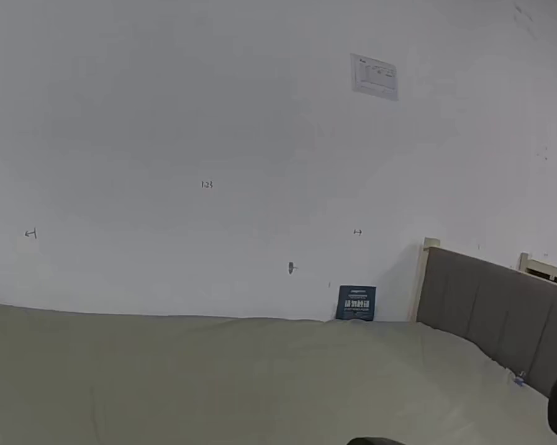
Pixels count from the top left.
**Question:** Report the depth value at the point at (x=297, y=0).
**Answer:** 129.7cm

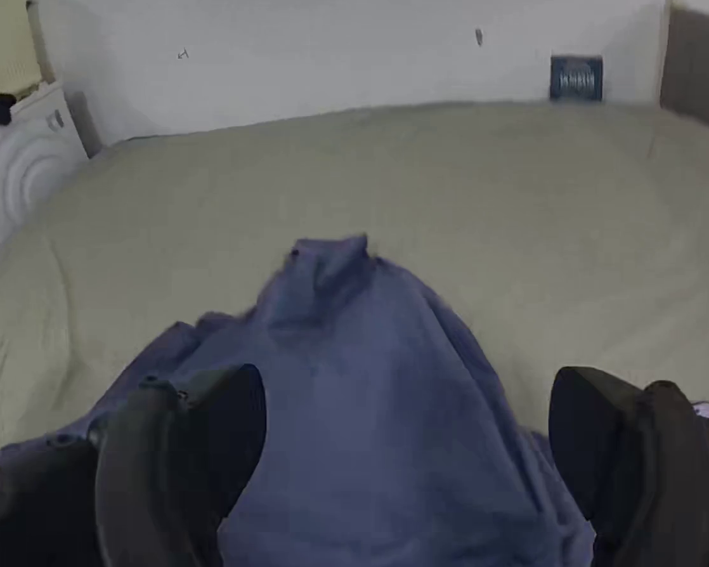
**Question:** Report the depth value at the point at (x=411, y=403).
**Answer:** 32.1cm

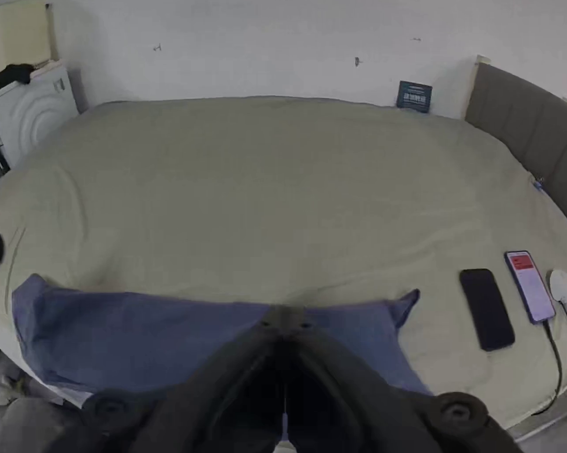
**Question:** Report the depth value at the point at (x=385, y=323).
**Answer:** 27.0cm

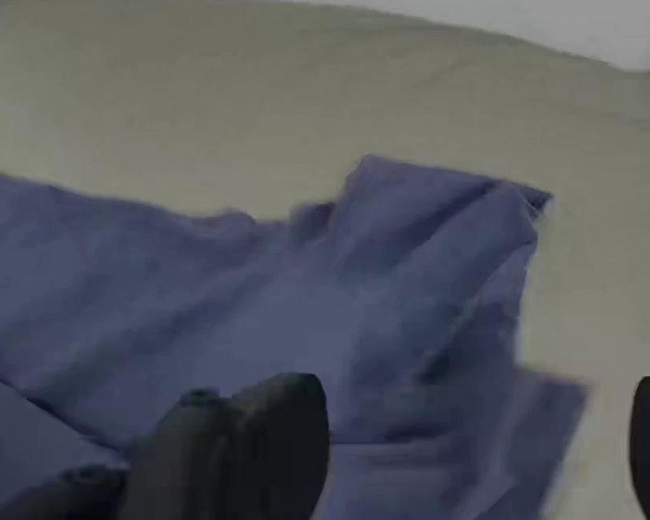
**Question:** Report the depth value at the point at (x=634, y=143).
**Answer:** 44.0cm

